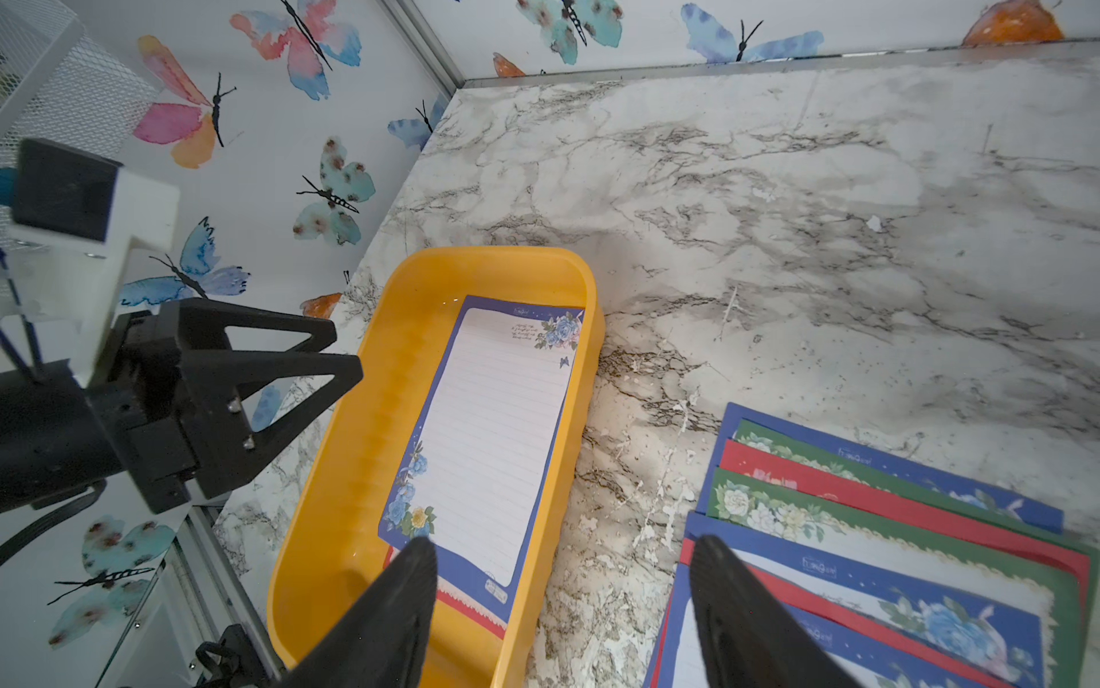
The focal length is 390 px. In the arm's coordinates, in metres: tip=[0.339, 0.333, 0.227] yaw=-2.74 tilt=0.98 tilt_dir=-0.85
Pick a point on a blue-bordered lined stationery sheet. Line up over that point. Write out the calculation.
Blue-bordered lined stationery sheet: pixel (471, 474)
Spot straight below the gripper: (684, 547)
Gap right in the picture ~ -0.182 m
Gap up in the picture ~ 0.053 m
Picture right, in the arm's axes = (cos(yaw), sin(yaw)) = (cos(-2.74), sin(-2.74)) = (-0.920, -0.391)
Picture up, in the arm's axes = (-sin(yaw), cos(yaw)) = (0.391, -0.920)
Move = gap right * picture right + gap up * picture up = -0.182 * (-0.920, -0.391) + 0.053 * (0.391, -0.920) = (0.188, 0.022) m
New position = tip + move = (0.339, 0.333) + (0.188, 0.022) = (0.527, 0.355) m
Distance to move = sqrt(0.188**2 + 0.022**2) = 0.189 m
Lined up before the move (within 0.02 m)? 0.189 >= 0.02, so no
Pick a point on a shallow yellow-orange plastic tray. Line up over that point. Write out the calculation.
Shallow yellow-orange plastic tray: pixel (334, 548)
Spot straight below the gripper: (684, 547)
Gap right in the picture ~ -0.323 m
Gap up in the picture ~ -0.007 m
Picture right, in the arm's axes = (cos(yaw), sin(yaw)) = (cos(-2.74), sin(-2.74)) = (-0.920, -0.391)
Picture up, in the arm's axes = (-sin(yaw), cos(yaw)) = (0.391, -0.920)
Move = gap right * picture right + gap up * picture up = -0.323 * (-0.920, -0.391) + (-0.007) * (0.391, -0.920) = (0.294, 0.133) m
New position = tip + move = (0.339, 0.333) + (0.294, 0.133) = (0.633, 0.466) m
Distance to move = sqrt(0.294**2 + 0.133**2) = 0.323 m
Lined up before the move (within 0.02 m)? 0.323 >= 0.02, so no
